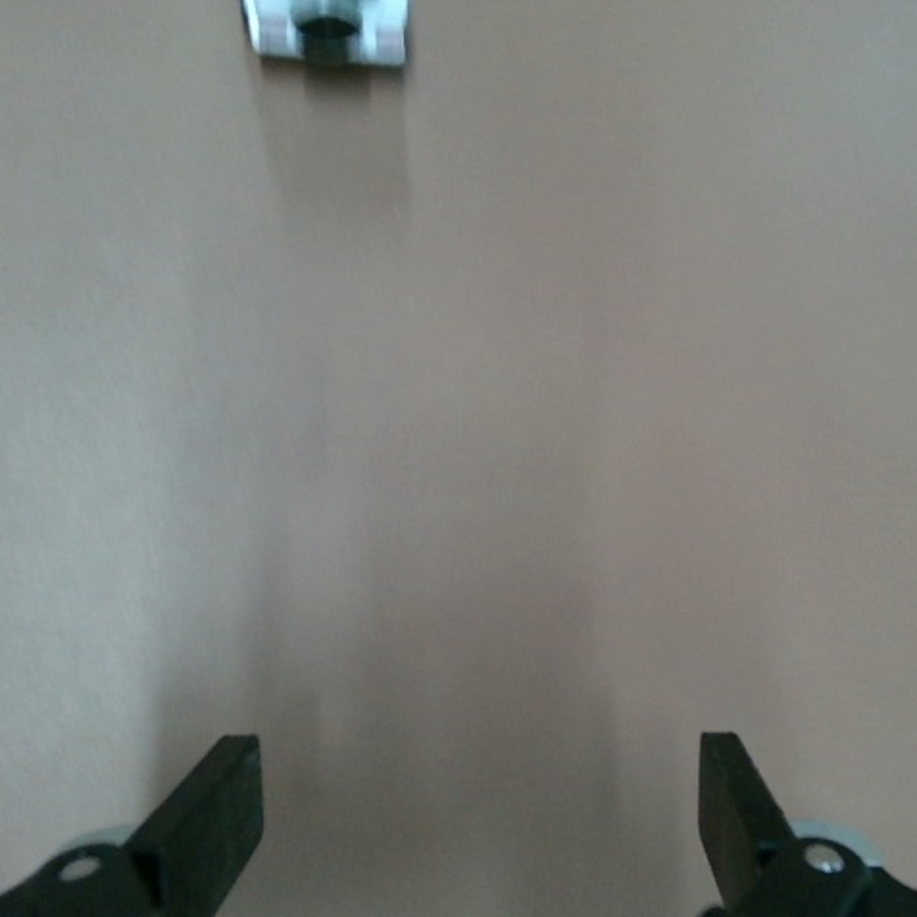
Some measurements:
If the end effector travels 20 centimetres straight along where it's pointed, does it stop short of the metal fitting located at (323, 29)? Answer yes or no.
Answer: No
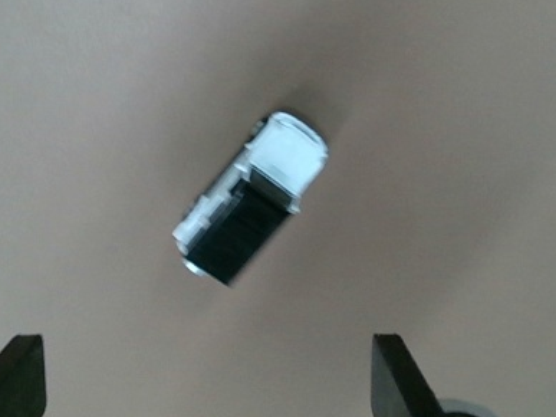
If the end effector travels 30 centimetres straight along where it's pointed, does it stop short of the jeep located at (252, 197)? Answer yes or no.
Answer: No
